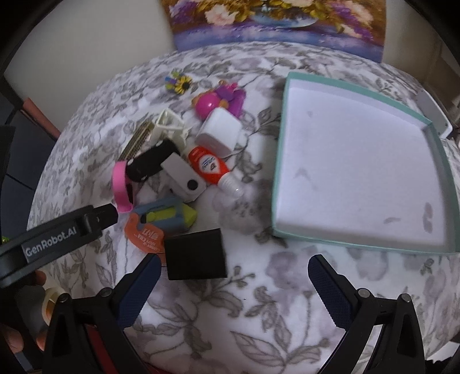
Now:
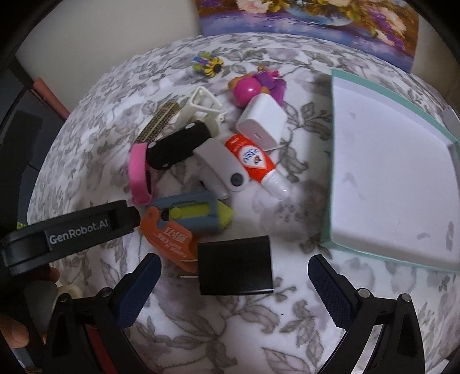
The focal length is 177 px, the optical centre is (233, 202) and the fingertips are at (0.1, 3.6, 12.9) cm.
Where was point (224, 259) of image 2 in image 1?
[184, 249]
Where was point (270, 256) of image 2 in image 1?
[222, 246]
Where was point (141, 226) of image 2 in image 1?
[125, 230]
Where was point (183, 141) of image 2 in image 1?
[153, 157]
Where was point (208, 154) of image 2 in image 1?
[169, 167]
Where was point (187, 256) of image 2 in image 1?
[159, 250]
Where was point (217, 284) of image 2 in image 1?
[180, 271]
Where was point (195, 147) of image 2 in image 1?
[162, 161]
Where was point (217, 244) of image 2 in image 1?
[179, 237]
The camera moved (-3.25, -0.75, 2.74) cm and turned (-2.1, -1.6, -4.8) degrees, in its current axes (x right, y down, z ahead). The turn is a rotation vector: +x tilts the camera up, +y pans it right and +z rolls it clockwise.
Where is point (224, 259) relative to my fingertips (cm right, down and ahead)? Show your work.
Same point in image 1: (184, 249)
Lens distortion: small
Corrected for the turn = (184, 249) rotated by (2.1, 1.6, 4.8) degrees = (186, 238)
Shift in x = 186 - 224 = -38 px
Pixels from centre = 186 - 233 = -47 px
Depth = (focal length * move right - pixels from centre * move ahead) / shift = (177 * (-3.25) - (-47) * 2.74) / (-38) = (-575.25 - (-128.78)) / (-38) = -446.47 / (-38) = 11.7 cm
Right of the camera = (x - centre x) * depth / focal length = (224 - 233) * 11.7 / 177 = -0.6 cm
Down from the camera = (y - centre y) * depth / focal length = (259 - 202) * 11.7 / 177 = 3.8 cm
From the fingertips = (right, down, depth) - fingertips = (-0.6, 3.8, 11.7) - (0.1, 3.6, 12.9) = (-0.7, 0.2, -1.2) cm
Is that point where the fingertips would close? yes
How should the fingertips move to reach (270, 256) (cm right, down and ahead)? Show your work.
Same point in image 1: (222, 246)
Lens distortion: small
Corrected for the turn = (222, 246) rotated by (2.1, 1.6, 4.8) degrees = (224, 238)
Shift in x = 224 - 270 = -46 px
Pixels from centre = 224 - 233 = -9 px
Depth = (focal length * move right - pixels from centre * move ahead) / shift = (177 * (-3.25) - (-9) * 2.74) / (-46) = (-575.25 - (-24.66)) / (-46) = -550.59 / (-46) = 12.0 cm
Right of the camera: about 2.7 cm
Down from the camera: about 3.8 cm
From the fingertips = (right, down, depth) - fingertips = (2.7, 3.8, 12.0) - (0.1, 3.6, 12.9) = (2.6, 0.2, -0.9) cm
Is that point where the fingertips would close? maybe
